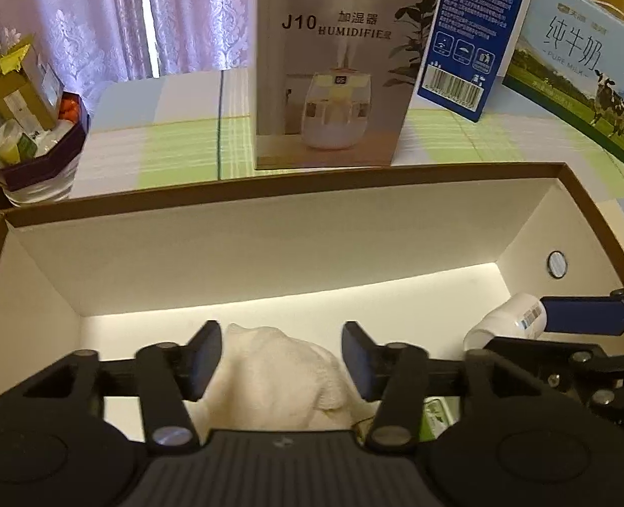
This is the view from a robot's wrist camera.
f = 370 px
What depth does the camera see the purple tub at (36,154) at (m)? No need to be exact. ~0.63 m
Could you check if the surface at (398,423) is closer to the camera than 0.04 m? No
In the actual world, the checked tablecloth at (171,141) is how far from the big white box at (272,265) (m)? No need to be exact. ~0.21 m
What's the depth to the surface at (337,95) (m)? No need to be exact. ~0.28 m
From this vantage point, how far off is the checked tablecloth at (171,141) (m)? No need to be exact. ~0.35 m
Can you tell if the white cloth at (282,381) is closer to the camera than the humidifier carton at (333,66)? Yes
Checking: how far is the surface at (273,395) from my camera right now (m)? No need to be exact. ~0.18 m
Is the tall blue milk carton at (478,9) out past 0.2 m from the camera? Yes
